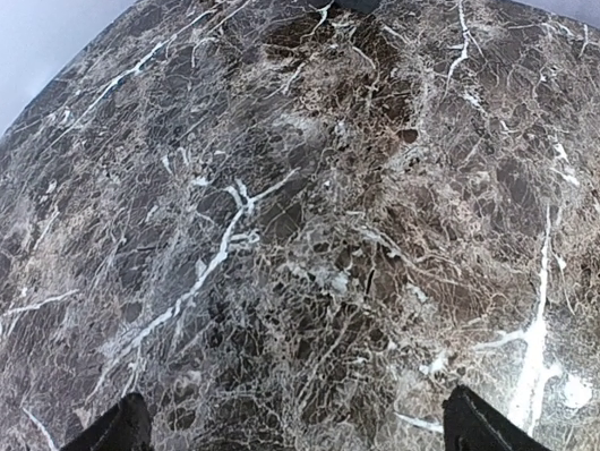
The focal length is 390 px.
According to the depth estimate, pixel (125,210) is 29.7 cm from the camera.
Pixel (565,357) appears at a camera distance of 19.8 cm.
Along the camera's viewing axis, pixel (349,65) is 34.8 cm out.
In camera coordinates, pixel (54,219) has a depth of 30.3 cm.
